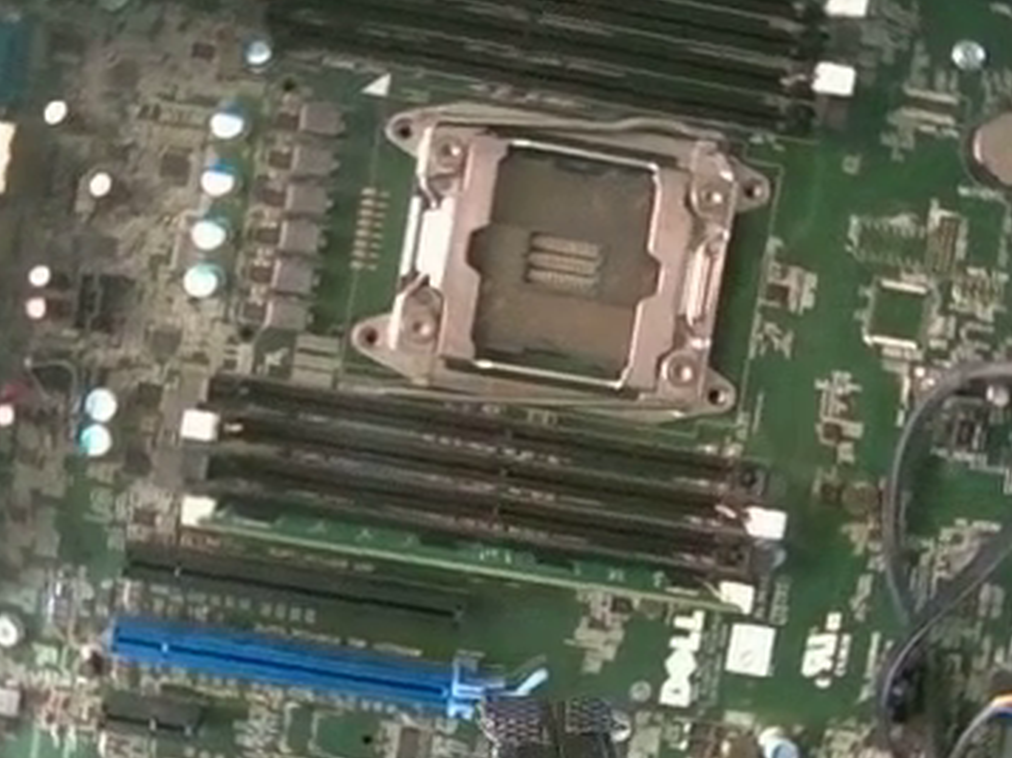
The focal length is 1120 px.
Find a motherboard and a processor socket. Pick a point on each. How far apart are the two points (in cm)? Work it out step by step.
Motherboard: pixel (476, 295), depth ≈ 29.5 cm
Processor socket: pixel (569, 241), depth ≈ 30.0 cm
Offset across the image ≈ 2.9 cm
Depth offset = 30.0 - 29.5 = 0.5 cm
Straight-line distance = √(offset across the image² + depth offset²) = √(2.9² + 0.5²) = 2.9 cm
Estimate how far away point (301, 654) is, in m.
0.291
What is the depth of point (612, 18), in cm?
29.8
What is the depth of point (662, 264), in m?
0.297
